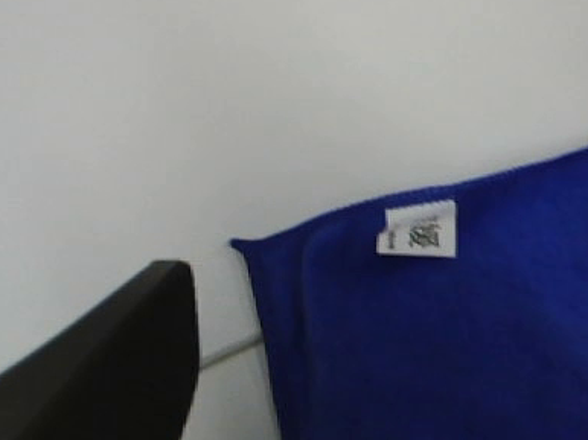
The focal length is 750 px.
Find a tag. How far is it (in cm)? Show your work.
Location: (421, 230)
Endpoints: (387, 228), (454, 228)
Span in the image = 454 - 387 = 67 px
Real span: about 2.5 cm
Depth = focal length * real span / span in the image = 750 * 2.5 / 67 = 28.0 cm
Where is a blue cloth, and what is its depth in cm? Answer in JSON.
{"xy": [442, 384], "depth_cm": 25.6}
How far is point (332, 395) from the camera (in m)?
0.252
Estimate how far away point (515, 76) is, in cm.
32.7
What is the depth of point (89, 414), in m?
0.082
